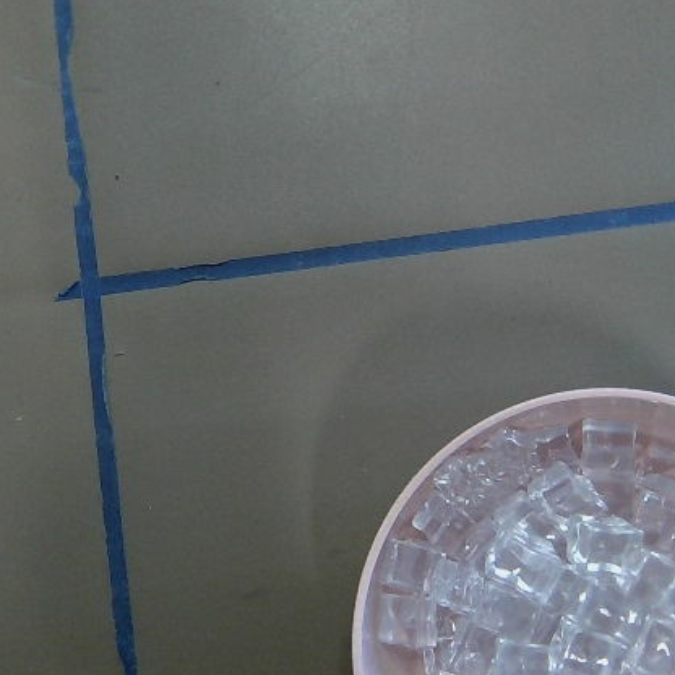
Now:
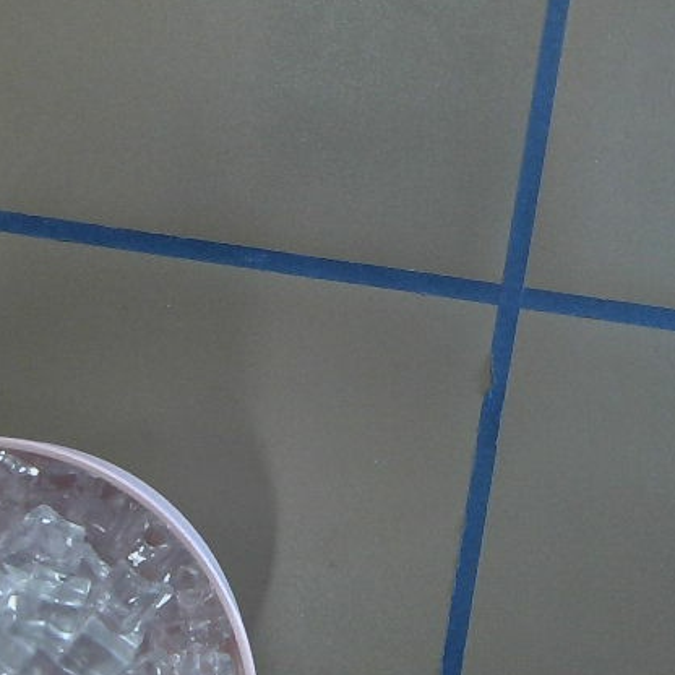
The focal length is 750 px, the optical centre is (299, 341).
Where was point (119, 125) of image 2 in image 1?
[467, 134]
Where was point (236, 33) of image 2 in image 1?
[544, 28]
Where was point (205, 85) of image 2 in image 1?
[531, 78]
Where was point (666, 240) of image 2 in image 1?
out of view
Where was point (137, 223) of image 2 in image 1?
[508, 211]
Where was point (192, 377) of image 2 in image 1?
[599, 330]
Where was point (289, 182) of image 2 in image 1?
[631, 137]
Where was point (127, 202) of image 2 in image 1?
[494, 196]
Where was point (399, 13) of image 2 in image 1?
out of view
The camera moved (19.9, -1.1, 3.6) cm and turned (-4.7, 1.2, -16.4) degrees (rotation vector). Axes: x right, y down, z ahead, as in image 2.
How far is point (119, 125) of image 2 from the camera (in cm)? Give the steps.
Match in image 1: (467, 134)
Lens distortion: small
Corrected for the turn = (467, 134) rotated by (4.7, -1.2, 16.4) degrees = (516, 124)
Parallax in x = 516 − 119 = 397 px
Pixels from centre = 516 − 299 = 217 px
Depth = (focal length × move right − pixels from centre × move ahead) / parallax = (750 × 19.9 − 217 × 3.6) / 397 = (14925 − 781.2) / 397 = 14143.8 / 397 = 35.6 cm
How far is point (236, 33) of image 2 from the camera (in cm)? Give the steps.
Match in image 1: (544, 28)
Lens distortion: small
Corrected for the turn = (544, 28) rotated by (4.7, -1.2, 16.4) degrees = (624, 40)
Parallax in x = 624 − 236 = 388 px
Pixels from centre = 624 − 299 = 325 px
Depth = (focal length × move right − pixels from centre × move ahead) / parallax = (750 × 19.9 − 325 × 3.6) / 388 = (14925 − 1170) / 388 = 13755 / 388 = 35.5 cm
